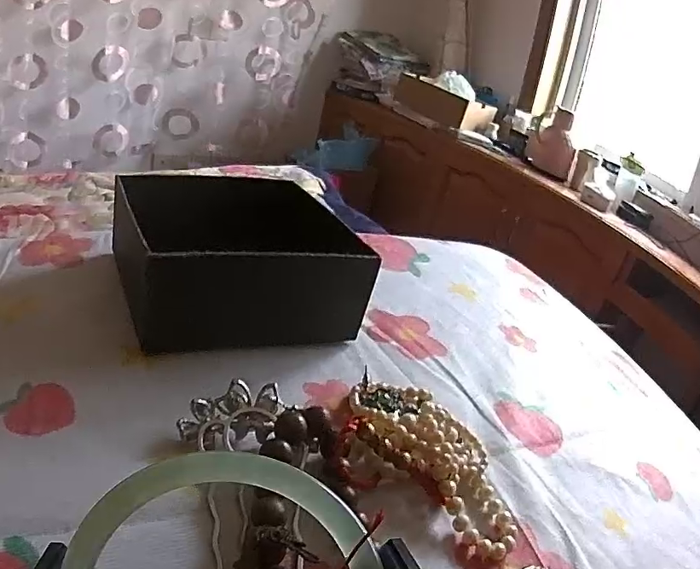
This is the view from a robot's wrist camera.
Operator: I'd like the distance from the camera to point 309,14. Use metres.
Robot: I'd say 2.069 metres.
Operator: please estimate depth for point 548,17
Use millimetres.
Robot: That's 1827 millimetres.
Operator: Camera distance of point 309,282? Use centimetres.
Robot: Estimated at 27.3 centimetres.
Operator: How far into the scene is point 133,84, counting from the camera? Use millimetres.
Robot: 1849 millimetres, roughly.
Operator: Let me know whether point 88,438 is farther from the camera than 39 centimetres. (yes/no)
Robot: no
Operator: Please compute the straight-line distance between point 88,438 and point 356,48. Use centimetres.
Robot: That's roughly 229.7 centimetres.
